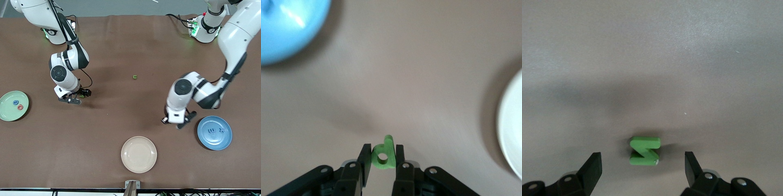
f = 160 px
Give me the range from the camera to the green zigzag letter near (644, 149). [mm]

Approx. 167 millimetres

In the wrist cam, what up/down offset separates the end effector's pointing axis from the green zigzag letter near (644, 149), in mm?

Up 6 millimetres

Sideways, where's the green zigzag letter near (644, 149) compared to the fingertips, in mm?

Right 2 millimetres

